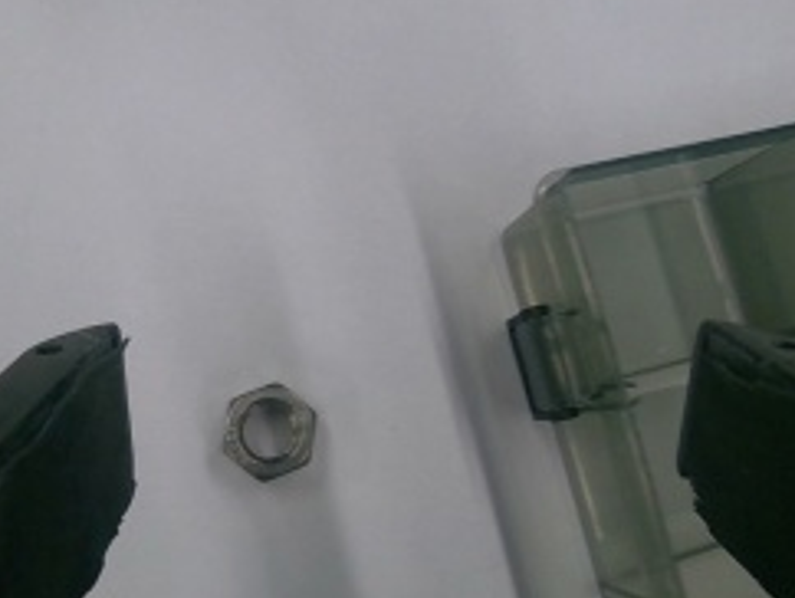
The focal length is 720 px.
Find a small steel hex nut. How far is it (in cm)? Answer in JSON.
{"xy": [274, 428], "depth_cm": 17.6}
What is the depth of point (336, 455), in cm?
17.9
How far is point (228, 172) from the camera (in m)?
0.187
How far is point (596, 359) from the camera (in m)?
0.152
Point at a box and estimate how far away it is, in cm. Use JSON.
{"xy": [780, 251], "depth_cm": 17.9}
